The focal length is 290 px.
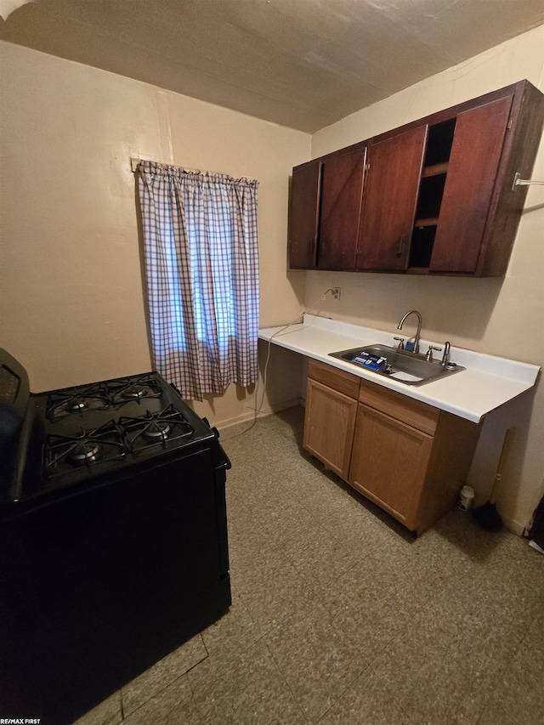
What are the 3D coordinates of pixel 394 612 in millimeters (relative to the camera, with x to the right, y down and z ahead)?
(541, 1100, 1288)

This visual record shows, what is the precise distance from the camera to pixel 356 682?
107 cm

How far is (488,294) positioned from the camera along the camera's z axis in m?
1.61

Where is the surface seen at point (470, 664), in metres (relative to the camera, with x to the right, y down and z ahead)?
(0.76, 1.16, 1.13)

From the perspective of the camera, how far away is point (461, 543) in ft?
5.27

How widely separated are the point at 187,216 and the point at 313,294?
127 centimetres

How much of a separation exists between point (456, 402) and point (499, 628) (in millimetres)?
968

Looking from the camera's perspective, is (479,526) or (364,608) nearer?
(364,608)

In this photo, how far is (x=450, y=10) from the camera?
3.94ft

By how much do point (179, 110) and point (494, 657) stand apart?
10.5 ft

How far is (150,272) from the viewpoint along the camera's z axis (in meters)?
1.91

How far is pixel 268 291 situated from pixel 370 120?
4.50ft

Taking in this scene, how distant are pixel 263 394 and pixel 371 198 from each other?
1.83m

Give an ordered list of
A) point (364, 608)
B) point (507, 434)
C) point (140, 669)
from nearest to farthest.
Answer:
point (140, 669) → point (364, 608) → point (507, 434)

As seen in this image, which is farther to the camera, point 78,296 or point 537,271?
point 78,296

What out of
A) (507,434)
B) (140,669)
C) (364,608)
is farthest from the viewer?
(507,434)

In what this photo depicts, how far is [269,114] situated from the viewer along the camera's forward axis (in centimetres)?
209

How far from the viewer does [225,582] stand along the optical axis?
4.00 ft

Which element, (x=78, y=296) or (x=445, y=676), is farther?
(x=78, y=296)

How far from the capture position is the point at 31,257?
5.37 feet

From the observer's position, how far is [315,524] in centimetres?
172

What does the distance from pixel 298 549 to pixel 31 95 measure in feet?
8.90

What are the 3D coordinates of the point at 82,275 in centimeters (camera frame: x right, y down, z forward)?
(-117, -53, 180)
